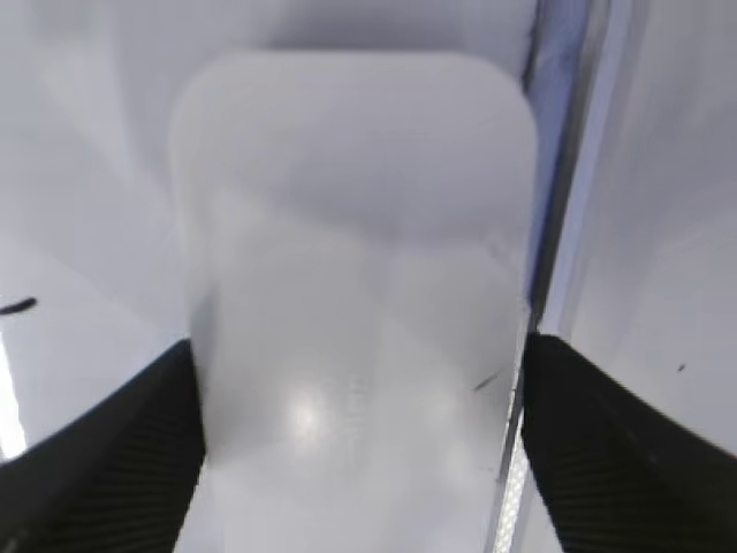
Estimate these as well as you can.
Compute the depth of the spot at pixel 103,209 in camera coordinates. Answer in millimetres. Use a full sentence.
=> In camera coordinates, the spot at pixel 103,209 has a depth of 122 mm.
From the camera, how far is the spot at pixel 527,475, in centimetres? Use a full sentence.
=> The depth of the spot at pixel 527,475 is 17.2 cm.
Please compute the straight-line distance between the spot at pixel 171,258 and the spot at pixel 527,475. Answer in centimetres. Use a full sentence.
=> The estimated distance from the spot at pixel 527,475 to the spot at pixel 171,258 is 12.2 cm.
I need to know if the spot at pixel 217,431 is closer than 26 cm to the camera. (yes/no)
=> Yes
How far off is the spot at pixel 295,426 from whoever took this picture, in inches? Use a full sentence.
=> The distance between the lens and the spot at pixel 295,426 is 4.4 in.
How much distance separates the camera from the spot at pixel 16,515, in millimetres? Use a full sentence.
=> The range from the camera to the spot at pixel 16,515 is 63 mm.
